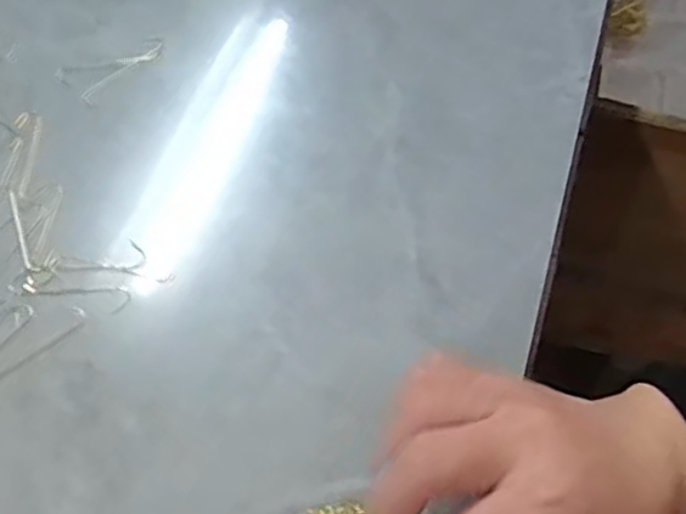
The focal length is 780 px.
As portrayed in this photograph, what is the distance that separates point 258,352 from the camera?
1.248 ft

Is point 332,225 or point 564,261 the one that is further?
point 564,261

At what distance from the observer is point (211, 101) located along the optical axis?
0.461 metres

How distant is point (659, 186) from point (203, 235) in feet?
1.236

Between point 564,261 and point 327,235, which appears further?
point 564,261

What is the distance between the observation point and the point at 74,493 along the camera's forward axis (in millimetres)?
354

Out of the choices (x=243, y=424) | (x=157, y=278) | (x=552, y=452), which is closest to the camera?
(x=552, y=452)

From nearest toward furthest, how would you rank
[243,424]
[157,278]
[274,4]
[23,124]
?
[243,424] < [157,278] < [23,124] < [274,4]

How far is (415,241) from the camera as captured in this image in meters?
0.408

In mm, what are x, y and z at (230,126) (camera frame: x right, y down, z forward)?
(-66, -77, 452)

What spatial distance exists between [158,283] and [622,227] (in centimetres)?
43.9

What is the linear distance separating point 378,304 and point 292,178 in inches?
3.63

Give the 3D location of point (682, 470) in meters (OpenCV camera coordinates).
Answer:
(0.131, 0.082, 0.308)

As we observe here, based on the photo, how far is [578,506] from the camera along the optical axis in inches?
10.48

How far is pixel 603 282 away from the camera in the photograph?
2.529 ft

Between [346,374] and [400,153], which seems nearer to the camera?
[346,374]

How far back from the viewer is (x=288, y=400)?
1.203 ft

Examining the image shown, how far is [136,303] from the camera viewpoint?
0.393 m

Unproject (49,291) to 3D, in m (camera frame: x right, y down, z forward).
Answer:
(-0.151, 0.017, 0.399)

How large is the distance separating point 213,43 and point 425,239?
19.5cm

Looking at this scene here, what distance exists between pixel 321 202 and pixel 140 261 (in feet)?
0.332

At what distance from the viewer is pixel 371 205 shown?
1.382 ft

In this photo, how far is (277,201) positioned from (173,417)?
0.126 m
